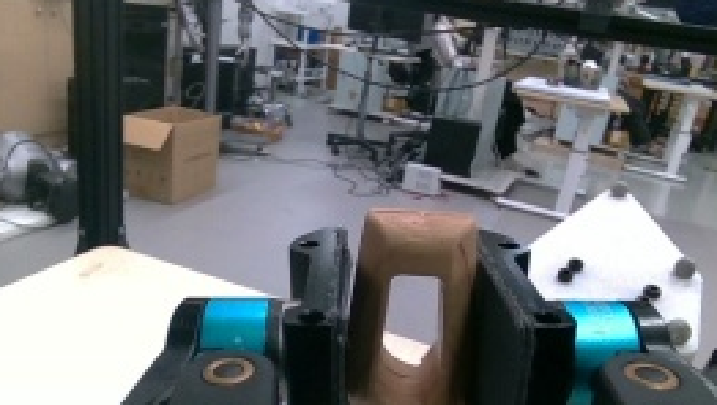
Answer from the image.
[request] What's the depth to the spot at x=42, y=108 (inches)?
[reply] 119.6 inches
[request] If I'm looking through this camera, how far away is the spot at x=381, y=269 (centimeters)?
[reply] 9.3 centimeters
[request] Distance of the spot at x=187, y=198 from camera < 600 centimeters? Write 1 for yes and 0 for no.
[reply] 1
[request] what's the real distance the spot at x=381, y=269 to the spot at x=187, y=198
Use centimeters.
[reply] 283.8 centimeters
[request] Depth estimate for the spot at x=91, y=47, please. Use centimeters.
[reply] 132.3 centimeters
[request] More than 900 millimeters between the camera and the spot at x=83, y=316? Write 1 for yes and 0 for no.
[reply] 0
